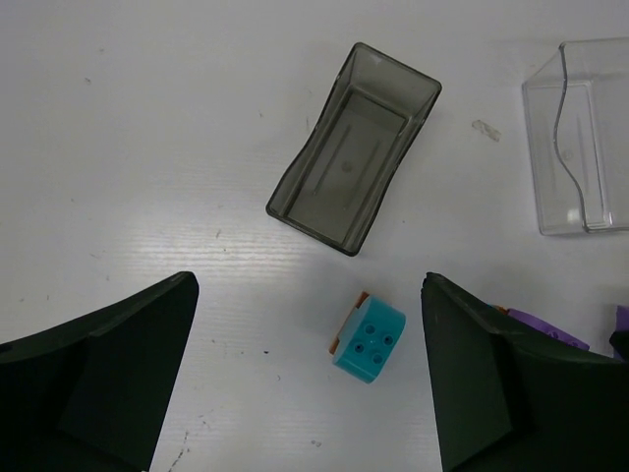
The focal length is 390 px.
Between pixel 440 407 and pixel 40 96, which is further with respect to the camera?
pixel 40 96

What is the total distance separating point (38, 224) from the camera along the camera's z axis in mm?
357

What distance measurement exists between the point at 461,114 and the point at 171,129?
11.03 inches

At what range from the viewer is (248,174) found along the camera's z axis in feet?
1.20

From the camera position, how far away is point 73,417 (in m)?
0.08

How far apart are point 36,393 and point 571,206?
430 millimetres

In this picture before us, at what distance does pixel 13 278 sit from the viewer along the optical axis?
353mm

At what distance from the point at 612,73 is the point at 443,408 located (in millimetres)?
434

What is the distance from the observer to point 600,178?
0.37 metres

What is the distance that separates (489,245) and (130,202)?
34.2 centimetres

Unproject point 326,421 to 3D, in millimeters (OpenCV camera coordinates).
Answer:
(11, 166, 351)

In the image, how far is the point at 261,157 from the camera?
0.37 metres

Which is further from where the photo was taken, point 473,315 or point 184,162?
point 184,162

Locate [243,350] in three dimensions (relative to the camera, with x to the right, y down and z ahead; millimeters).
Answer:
(-65, 102, 353)

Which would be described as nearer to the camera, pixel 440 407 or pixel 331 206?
pixel 440 407

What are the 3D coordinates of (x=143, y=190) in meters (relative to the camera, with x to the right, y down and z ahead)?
(-0.160, -0.046, 0.361)

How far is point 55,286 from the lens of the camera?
35.3 centimetres

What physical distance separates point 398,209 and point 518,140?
138 millimetres

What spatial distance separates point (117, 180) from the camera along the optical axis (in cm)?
36.1

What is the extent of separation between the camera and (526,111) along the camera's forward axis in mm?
376

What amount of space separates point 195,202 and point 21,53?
0.732 ft
